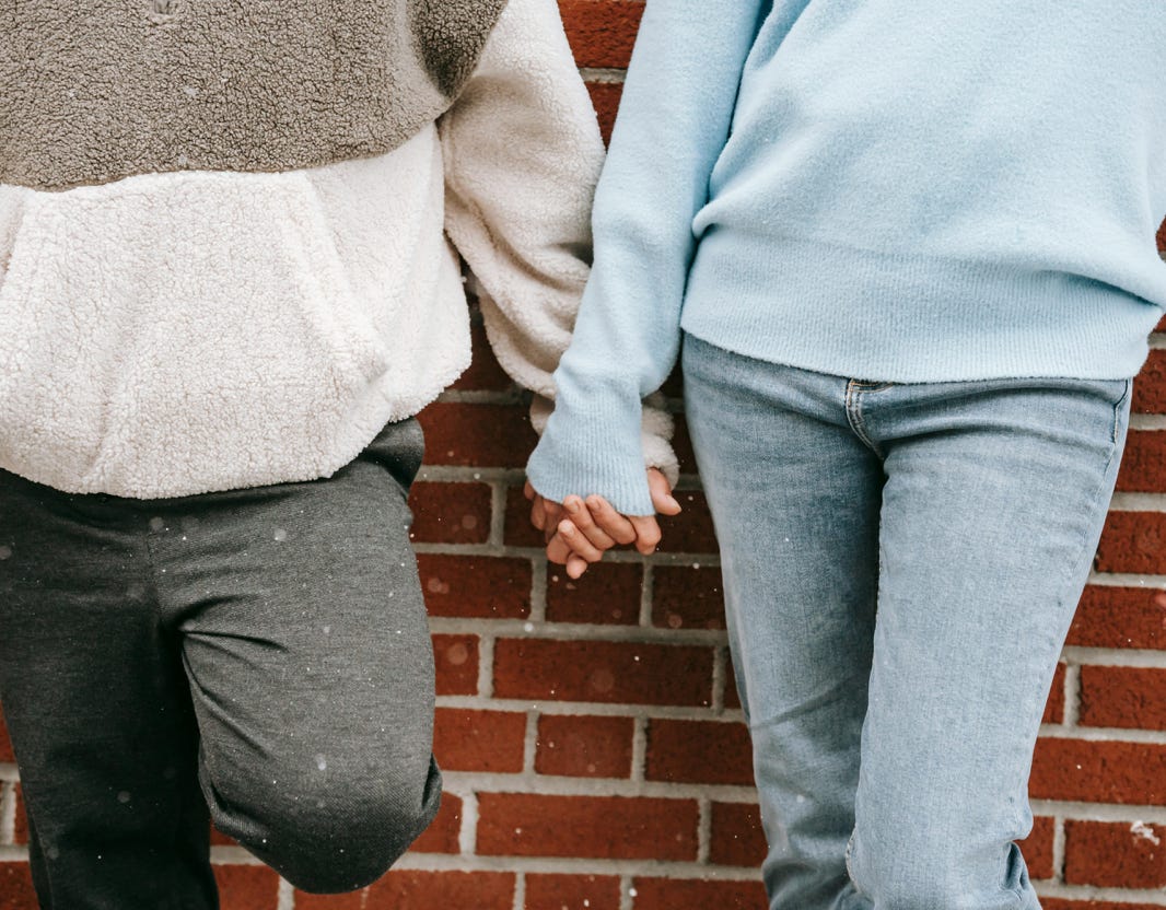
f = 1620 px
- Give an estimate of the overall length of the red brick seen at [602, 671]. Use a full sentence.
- Taking its longest dimension, the red brick seen at [602, 671] measures about 0.20 m.
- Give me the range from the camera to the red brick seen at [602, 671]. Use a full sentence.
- In camera coordinates, the red brick seen at [602, 671] has a depth of 1.48 m.
